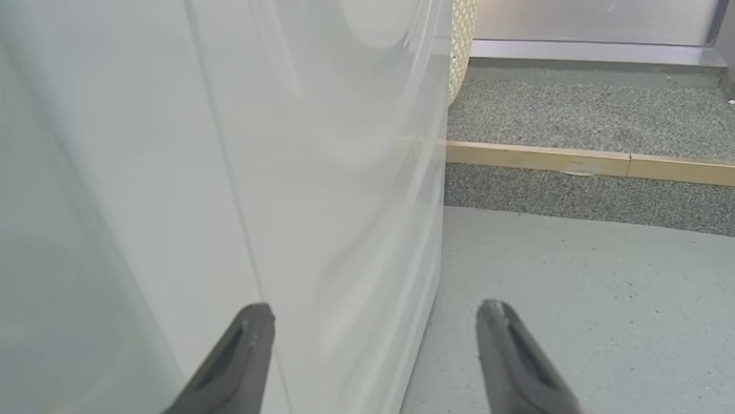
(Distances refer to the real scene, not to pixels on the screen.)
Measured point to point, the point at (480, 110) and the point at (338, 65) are seven hundred eleven millimetres apart.
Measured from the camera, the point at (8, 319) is one hundred sixty-three millimetres away.
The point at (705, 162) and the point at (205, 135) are eight hundred fourteen millimetres apart.
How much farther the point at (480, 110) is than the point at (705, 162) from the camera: one hundred sixty-five millimetres.
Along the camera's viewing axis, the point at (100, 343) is one hundred fifty-six millimetres out.
